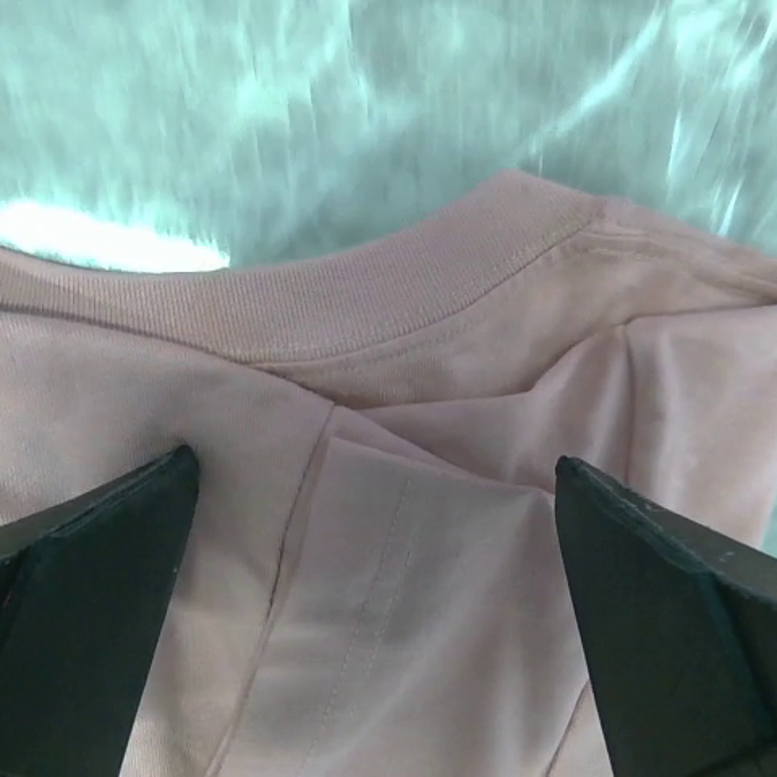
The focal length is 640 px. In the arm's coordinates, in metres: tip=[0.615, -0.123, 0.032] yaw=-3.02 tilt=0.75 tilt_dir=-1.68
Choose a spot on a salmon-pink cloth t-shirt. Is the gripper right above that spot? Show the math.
Salmon-pink cloth t-shirt: pixel (379, 400)
Going straight down, the gripper lands at: (369, 464)
Error right in the image ~ 0.003 m
Error up in the image ~ 0.015 m
Image right, in the arm's axes = (cos(yaw), sin(yaw)) = (cos(-3.02), sin(-3.02)) = (-0.993, -0.121)
Image up, in the arm's axes = (-sin(yaw), cos(yaw)) = (0.121, -0.993)
Move = error right * image right + error up * image up = 0.003 * (-0.993, -0.121) + 0.015 * (0.121, -0.993) = (-0.001, -0.015) m
New position = tip + move = (0.615, -0.123) + (-0.001, -0.015) = (0.614, -0.138) m
Distance to move = sqrt((-0.001)**2 + (-0.015)**2) = 0.015 m
Lined up (within 0.02 m)? 0.015 < 0.02, so yes
